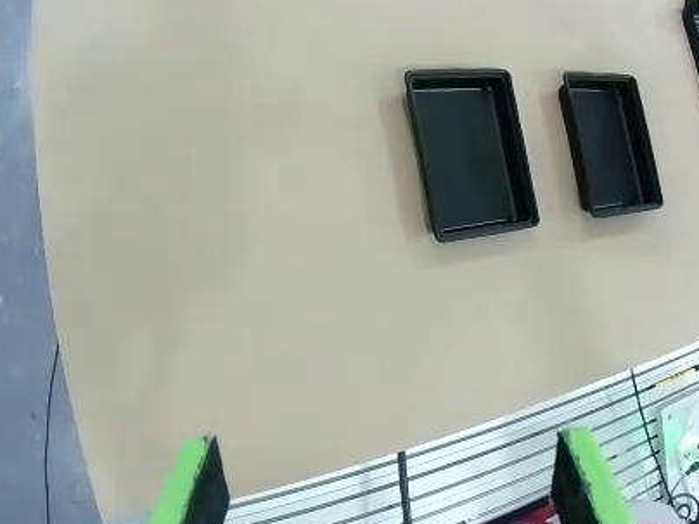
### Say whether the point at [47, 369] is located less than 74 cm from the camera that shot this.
no

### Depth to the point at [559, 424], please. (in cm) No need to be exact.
I'd say 88 cm.

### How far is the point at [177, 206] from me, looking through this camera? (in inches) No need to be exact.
The depth is 23 in.

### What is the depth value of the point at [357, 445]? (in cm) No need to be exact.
Approximately 62 cm.

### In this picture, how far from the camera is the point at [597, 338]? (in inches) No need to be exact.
It's about 29 in away.

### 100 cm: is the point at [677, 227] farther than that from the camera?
no

